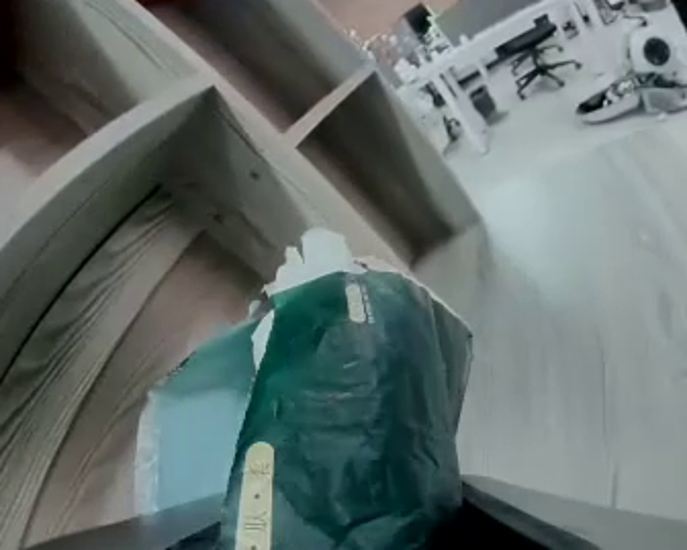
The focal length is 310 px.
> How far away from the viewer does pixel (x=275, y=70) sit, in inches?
Around 15.9 in
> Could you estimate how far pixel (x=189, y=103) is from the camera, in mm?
Around 174 mm
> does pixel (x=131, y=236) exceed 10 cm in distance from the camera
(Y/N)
Y
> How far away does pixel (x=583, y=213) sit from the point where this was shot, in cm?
Around 33.8 cm
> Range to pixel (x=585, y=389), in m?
Around 0.202 m
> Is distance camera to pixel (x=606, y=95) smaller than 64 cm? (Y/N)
N
